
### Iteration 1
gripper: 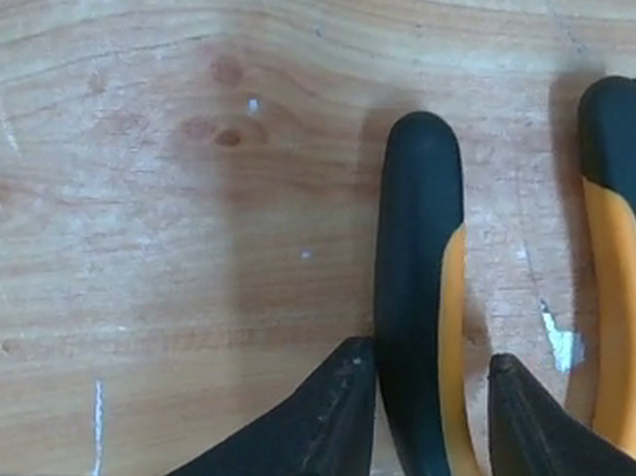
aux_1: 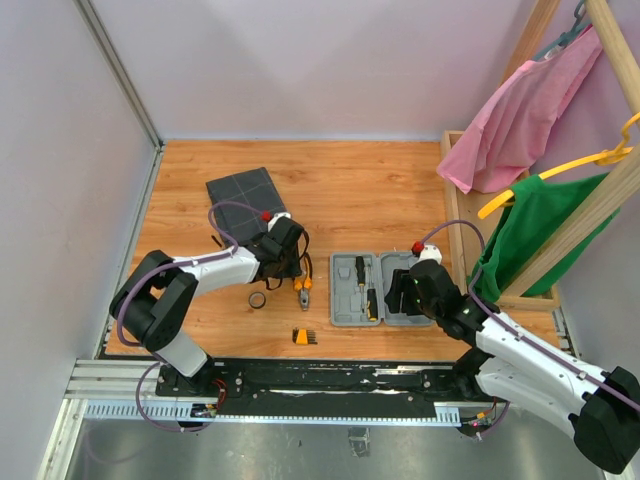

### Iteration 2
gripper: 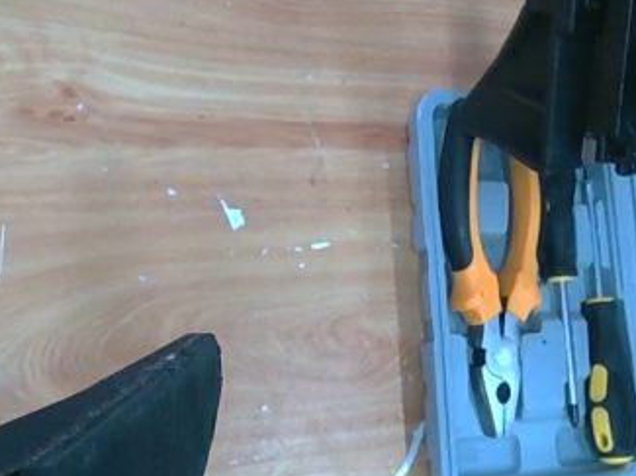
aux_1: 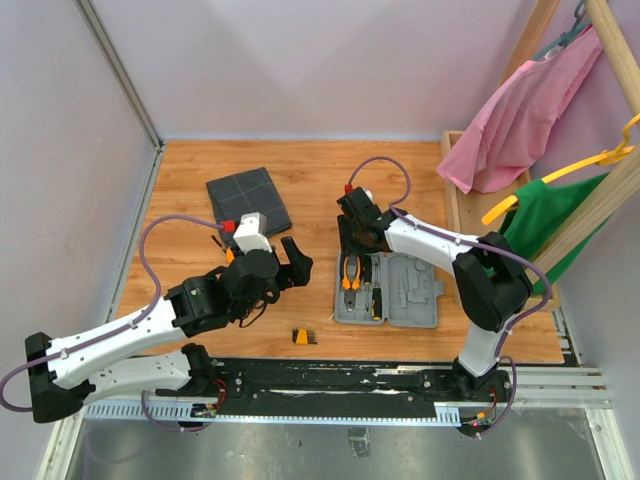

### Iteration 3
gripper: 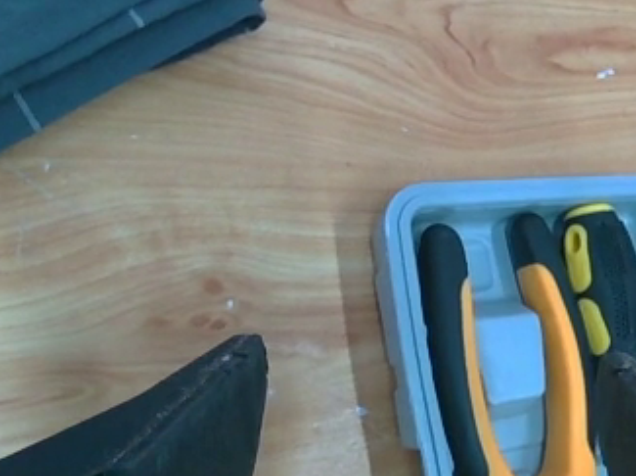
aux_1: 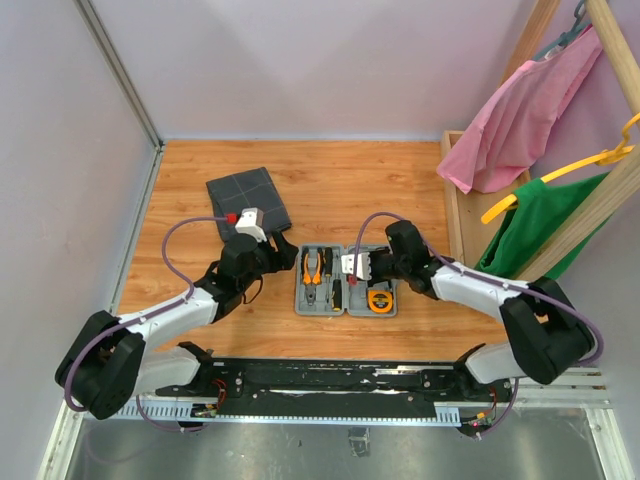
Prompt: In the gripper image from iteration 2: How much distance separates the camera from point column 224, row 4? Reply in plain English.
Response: Point column 224, row 4 lies at roughly 372 millimetres from the camera.

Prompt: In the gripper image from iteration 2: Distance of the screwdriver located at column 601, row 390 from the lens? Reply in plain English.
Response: Measured from the camera, the screwdriver located at column 601, row 390 is 366 millimetres away.

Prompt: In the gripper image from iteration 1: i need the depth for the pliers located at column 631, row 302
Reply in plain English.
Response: The camera sees the pliers located at column 631, row 302 at a depth of 130 millimetres.

